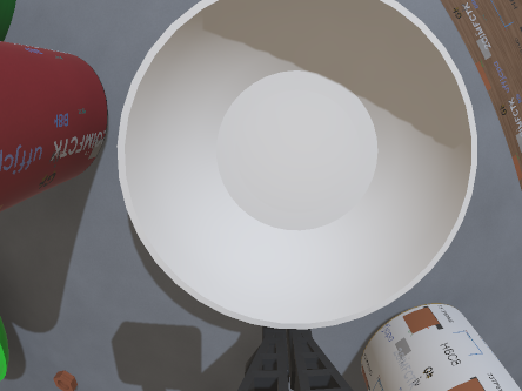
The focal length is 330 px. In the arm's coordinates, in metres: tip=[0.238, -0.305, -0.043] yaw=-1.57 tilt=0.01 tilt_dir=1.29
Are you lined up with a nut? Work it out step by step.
Nut: pixel (67, 378)
Going straight down, the gripper lands at: (283, 296)
Offset right in the image: about -0.155 m
Offset up in the image: about -0.083 m
Image right, in the arm's axes = (cos(yaw), sin(yaw)) = (cos(-1.57), sin(-1.57)) = (0.001, -1.000)
Image up, in the arm's axes = (-sin(yaw), cos(yaw)) = (1.000, 0.001)
Move = offset right * image right + offset up * image up = -0.155 * (0.001, -1.000) + (-0.083) * (1.000, 0.001) = (-0.083, 0.155) m
Target = tip + move = (0.238, -0.305) + (-0.083, 0.155) = (0.155, -0.150) m
Length of the move = sqrt((-0.083)^2 + 0.155^2) = 0.176 m
Lined up (within 0.02 m)? 0.176 >= 0.02, so no
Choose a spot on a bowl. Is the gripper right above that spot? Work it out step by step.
Bowl: pixel (298, 150)
Going straight down, the gripper lands at: (283, 296)
Offset right in the image: about 0.005 m
Offset up in the image: about 0.077 m
Image right, in the arm's axes = (cos(yaw), sin(yaw)) = (cos(-1.57), sin(-1.57)) = (0.001, -1.000)
Image up, in the arm's axes = (-sin(yaw), cos(yaw)) = (1.000, 0.001)
Move = offset right * image right + offset up * image up = 0.005 * (0.001, -1.000) + 0.077 * (1.000, 0.001) = (0.077, -0.005) m
Target = tip + move = (0.238, -0.305) + (0.077, -0.005) = (0.315, -0.310) m
Length of the move = sqrt(0.077^2 + (-0.005)^2) = 0.077 m
Lined up (within 0.02 m)? 0.077 >= 0.02, so no
